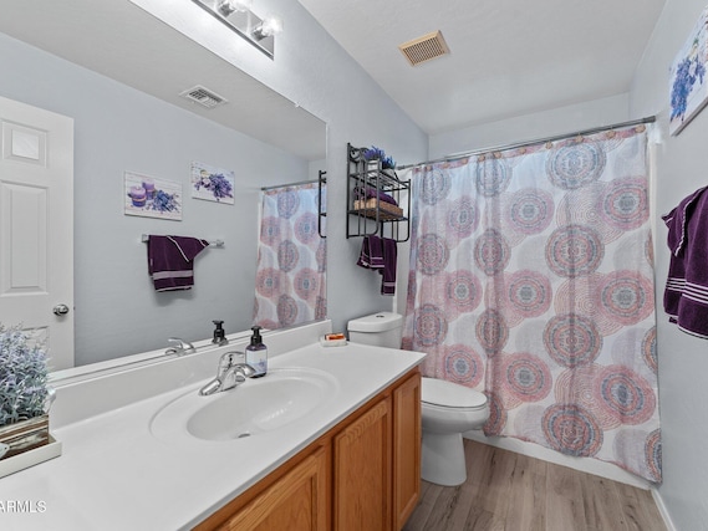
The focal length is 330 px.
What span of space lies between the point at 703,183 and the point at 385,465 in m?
1.44

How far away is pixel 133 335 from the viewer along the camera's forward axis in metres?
0.94

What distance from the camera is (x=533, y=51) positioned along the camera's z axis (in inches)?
74.1

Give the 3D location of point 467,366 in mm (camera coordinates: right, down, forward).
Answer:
(703, 625, 2071)

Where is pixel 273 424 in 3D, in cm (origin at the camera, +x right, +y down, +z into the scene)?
(-25, 49, 104)

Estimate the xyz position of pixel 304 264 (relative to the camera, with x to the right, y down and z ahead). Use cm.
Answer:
(-23, -1, 155)

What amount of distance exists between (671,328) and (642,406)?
474 millimetres

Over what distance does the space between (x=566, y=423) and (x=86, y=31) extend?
255cm

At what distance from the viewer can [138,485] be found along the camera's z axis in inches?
22.3

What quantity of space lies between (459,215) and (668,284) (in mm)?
1108

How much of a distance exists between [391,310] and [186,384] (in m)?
1.57

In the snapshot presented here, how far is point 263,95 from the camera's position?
4.37ft

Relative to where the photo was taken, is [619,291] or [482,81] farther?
[482,81]

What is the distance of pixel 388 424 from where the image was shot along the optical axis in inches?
44.9

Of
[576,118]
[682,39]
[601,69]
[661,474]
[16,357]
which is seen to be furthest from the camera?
[576,118]

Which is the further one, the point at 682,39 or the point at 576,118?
the point at 576,118

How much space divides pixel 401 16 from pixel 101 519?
80.9 inches

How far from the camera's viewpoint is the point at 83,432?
0.76m

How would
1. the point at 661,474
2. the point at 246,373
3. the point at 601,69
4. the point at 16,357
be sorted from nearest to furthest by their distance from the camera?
the point at 16,357 < the point at 246,373 < the point at 661,474 < the point at 601,69

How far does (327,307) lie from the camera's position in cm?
170

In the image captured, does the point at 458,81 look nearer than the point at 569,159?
No

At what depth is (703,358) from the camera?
1.14m

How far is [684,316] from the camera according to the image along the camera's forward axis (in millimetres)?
929
